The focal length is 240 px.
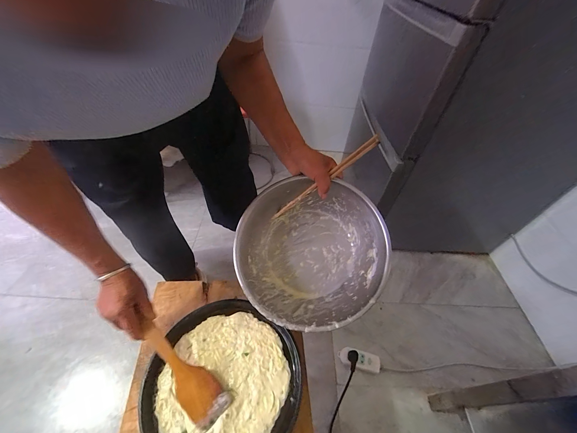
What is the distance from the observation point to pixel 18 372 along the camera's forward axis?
2.363ft

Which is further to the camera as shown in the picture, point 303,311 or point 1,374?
point 1,374

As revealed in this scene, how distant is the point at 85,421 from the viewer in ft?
2.20

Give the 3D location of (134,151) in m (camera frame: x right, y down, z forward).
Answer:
(-0.334, -0.142, 0.527)

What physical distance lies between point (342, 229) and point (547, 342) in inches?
47.45

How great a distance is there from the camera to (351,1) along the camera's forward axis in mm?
1035

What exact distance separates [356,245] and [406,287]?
0.69 m

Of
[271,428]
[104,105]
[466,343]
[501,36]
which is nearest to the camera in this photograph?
[104,105]

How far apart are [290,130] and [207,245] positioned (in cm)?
81.8

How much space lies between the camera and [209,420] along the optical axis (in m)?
0.41

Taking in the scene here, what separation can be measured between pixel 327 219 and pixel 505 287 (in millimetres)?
1070

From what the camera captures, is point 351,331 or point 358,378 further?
point 351,331

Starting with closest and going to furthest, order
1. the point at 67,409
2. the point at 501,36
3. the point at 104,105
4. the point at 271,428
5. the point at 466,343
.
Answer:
the point at 104,105 → the point at 271,428 → the point at 501,36 → the point at 67,409 → the point at 466,343

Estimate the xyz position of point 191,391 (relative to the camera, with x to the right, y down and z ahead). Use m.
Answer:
(-0.168, 0.304, 0.421)

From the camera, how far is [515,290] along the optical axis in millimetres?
1127

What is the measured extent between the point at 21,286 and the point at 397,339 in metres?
1.36

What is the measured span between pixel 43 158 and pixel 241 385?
49.5 centimetres

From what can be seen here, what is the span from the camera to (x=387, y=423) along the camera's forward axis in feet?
2.45

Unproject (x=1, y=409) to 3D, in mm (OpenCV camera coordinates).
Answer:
(-791, 534, 668)

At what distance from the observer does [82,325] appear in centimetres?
82.3

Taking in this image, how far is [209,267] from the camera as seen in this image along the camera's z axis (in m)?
1.05

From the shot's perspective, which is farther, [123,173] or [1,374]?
[1,374]

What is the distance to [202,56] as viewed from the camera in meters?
0.29
